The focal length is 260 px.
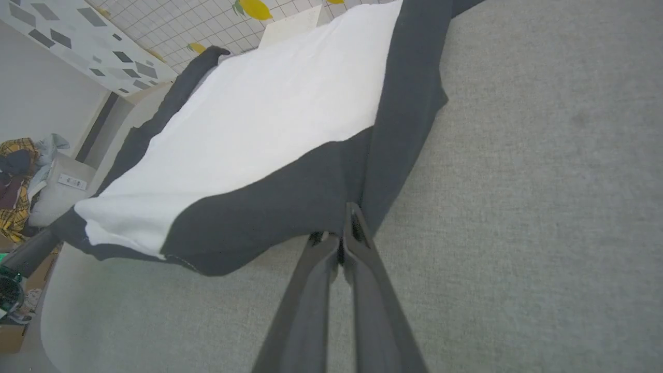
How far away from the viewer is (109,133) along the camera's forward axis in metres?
1.56

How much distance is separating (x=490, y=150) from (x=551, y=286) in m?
0.08

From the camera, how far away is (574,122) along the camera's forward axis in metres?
0.15

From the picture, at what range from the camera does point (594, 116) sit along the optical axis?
5.70 inches

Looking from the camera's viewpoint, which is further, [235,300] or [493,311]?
[235,300]

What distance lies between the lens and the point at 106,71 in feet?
3.97

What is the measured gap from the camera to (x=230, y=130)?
302 millimetres

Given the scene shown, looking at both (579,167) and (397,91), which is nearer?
(579,167)

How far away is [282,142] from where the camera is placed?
0.25 m

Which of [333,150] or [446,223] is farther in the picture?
[333,150]

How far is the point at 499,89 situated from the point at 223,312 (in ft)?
0.89

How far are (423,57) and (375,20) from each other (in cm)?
9.9

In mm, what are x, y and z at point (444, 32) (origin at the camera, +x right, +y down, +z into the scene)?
(99, -130, 216)

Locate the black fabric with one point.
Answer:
(290, 207)

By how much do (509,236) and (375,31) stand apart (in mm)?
229

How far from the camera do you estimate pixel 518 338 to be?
0.402 ft

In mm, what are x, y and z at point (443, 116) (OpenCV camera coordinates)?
(84, -50, 188)

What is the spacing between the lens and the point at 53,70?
4.647ft
